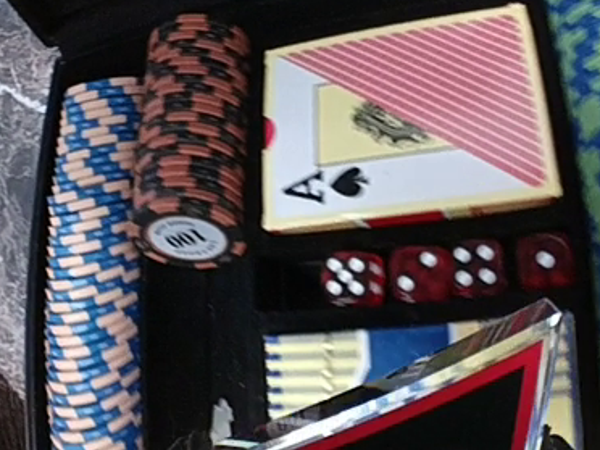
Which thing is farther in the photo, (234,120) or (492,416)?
(234,120)

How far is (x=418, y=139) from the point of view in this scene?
0.161 m

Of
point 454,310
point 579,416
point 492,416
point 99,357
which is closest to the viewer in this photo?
point 492,416

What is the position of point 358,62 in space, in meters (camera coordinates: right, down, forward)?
(0.019, -0.053, 0.174)

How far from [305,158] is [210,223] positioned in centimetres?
3.7

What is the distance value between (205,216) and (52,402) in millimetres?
89

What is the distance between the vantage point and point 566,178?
144mm

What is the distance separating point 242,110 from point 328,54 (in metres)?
0.035

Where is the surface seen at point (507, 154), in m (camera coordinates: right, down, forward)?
(0.060, -0.020, 0.151)

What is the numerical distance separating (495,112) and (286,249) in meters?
0.078

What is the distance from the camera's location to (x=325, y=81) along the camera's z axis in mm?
177

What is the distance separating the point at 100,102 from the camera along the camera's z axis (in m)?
0.195

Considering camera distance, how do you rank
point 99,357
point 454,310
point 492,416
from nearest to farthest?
point 492,416 < point 454,310 < point 99,357

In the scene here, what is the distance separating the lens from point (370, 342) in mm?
157

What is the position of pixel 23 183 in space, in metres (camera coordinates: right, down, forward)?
(-0.143, -0.019, 0.262)

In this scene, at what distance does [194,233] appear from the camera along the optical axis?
0.591 ft

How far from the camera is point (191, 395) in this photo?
0.197 meters

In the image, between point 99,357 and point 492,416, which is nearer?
point 492,416

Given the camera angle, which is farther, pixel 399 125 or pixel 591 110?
pixel 399 125

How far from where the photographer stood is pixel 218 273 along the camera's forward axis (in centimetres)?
19.9

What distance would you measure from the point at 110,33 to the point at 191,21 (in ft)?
0.146

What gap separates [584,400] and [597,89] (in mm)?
85

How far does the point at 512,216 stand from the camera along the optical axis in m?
0.153
